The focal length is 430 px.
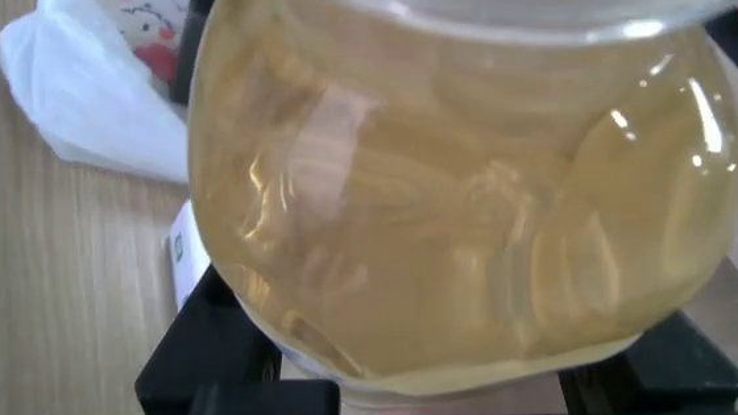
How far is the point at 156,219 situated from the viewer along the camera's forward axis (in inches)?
12.92

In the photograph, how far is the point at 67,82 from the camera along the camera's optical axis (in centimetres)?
27.3

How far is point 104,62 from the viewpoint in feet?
0.879

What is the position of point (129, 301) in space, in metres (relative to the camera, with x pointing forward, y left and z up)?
(0.292, 0.162, -0.063)

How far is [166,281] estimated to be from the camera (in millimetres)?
310

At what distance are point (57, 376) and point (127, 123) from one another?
6.36 inches

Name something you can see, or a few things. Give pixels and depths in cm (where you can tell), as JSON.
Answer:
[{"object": "bag", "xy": [103, 79], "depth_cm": 27.2}, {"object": "bottle", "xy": [475, 186]}]

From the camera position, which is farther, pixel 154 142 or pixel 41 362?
pixel 154 142

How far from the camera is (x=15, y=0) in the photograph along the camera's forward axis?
14.24 inches

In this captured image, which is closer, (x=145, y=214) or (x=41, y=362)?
(x=41, y=362)

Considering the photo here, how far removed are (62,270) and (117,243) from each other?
0.121ft

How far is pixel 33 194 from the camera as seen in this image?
11.62 inches

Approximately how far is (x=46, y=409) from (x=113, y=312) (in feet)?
0.201

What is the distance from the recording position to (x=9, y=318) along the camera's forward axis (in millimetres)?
256

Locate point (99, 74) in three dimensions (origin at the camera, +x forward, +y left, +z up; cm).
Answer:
(27.0, 17.1, 8.5)

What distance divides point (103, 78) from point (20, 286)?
140mm

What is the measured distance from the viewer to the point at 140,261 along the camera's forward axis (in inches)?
12.10
